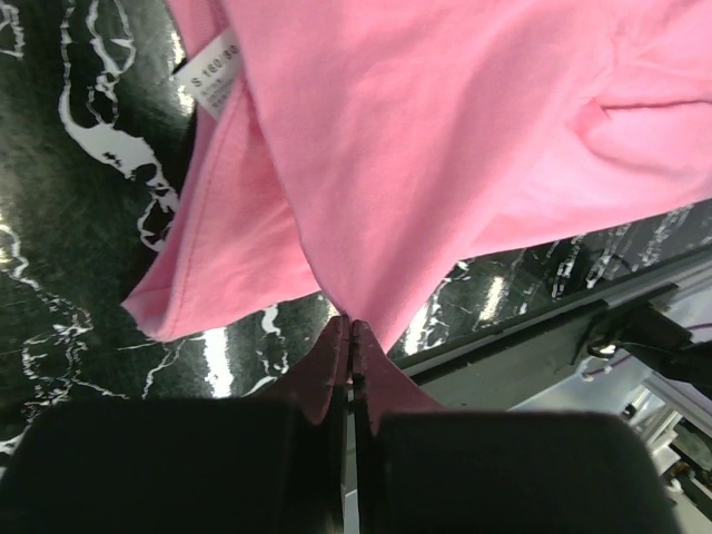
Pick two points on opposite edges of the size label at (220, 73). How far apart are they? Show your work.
Real span ≈ 2.1 cm
Edges: (195, 97), (240, 56)
Span in pixels = sqrt((240 - 195)^2 + (97 - 56)^2) = 61 px
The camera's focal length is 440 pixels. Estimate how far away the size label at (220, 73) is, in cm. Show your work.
Depth = focal length * real span / span in pixels = 440 * 2.1 / 61 = 15.1 cm
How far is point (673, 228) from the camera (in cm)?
47.6
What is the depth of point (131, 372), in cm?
20.7
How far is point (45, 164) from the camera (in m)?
0.143
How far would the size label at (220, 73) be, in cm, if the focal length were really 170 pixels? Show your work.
Depth = focal length * real span / span in pixels = 170 * 2.1 / 61 = 5.9 cm
